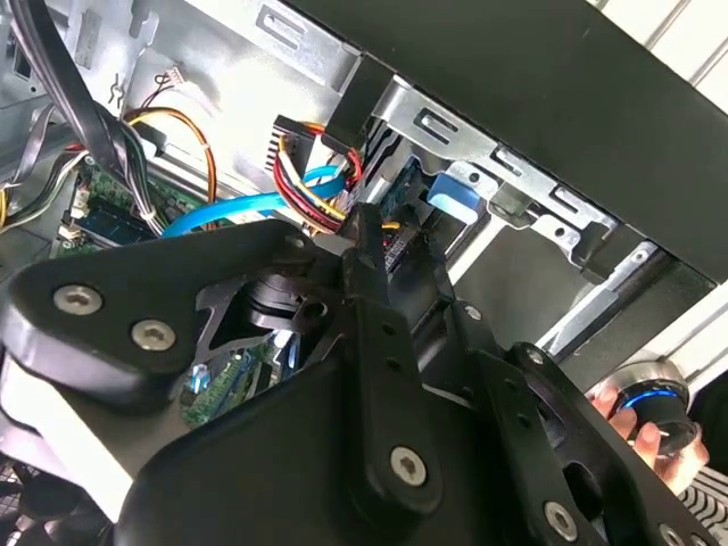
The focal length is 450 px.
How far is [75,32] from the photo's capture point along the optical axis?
0.686 ft

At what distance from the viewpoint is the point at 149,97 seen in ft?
0.885

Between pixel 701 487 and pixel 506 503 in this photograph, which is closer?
pixel 506 503

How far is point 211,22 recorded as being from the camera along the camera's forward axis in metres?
0.259

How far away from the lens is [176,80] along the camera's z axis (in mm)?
273

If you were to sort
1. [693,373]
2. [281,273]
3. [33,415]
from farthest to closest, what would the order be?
[693,373], [281,273], [33,415]

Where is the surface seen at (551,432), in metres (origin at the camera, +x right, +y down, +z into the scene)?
(0.044, 0.038, 0.104)

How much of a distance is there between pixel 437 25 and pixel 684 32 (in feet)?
0.807

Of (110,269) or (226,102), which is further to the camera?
(226,102)

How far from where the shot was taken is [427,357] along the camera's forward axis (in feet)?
0.387

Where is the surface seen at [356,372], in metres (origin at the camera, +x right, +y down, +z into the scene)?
(-0.001, 0.017, 0.078)

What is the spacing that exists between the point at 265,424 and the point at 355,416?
14mm

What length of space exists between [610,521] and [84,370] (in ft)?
0.304

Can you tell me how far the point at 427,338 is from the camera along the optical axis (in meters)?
0.122

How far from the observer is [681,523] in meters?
0.080

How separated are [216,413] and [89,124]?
303 mm

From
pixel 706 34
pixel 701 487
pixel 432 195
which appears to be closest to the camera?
pixel 432 195

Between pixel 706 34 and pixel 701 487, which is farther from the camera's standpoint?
pixel 701 487

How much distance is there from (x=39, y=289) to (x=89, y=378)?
0.016 meters

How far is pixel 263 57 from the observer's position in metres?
0.269

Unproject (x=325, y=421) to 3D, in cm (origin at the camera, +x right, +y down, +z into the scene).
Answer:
(-0.6, 2.4, 7.2)

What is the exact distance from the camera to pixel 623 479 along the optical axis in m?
0.085

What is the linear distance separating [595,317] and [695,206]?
4.6 cm
